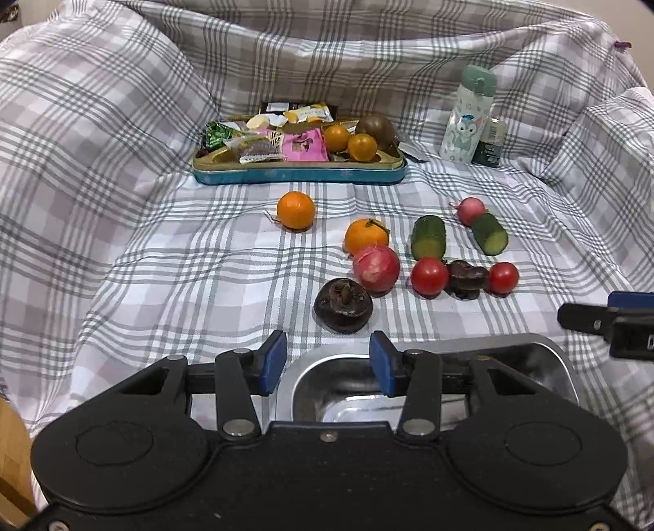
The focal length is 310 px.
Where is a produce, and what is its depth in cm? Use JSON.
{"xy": [376, 268], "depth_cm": 24.5}
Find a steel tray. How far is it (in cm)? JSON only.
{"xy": [548, 355], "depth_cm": 21.4}
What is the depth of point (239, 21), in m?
0.389
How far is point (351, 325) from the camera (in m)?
0.230
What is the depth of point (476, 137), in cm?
45.3
